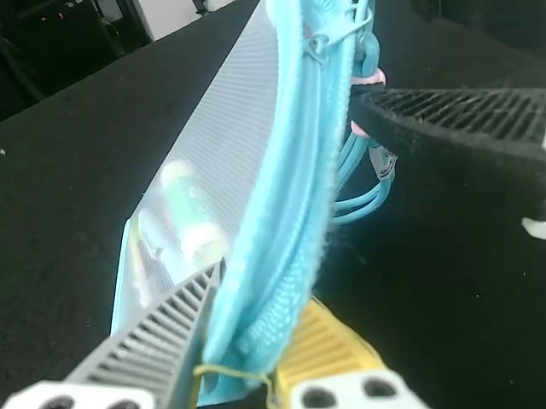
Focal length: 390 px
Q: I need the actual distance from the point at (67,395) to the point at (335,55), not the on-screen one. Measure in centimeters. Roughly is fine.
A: 10
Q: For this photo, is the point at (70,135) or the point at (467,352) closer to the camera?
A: point at (467,352)
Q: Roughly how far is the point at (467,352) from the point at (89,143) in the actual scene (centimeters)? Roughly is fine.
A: 33
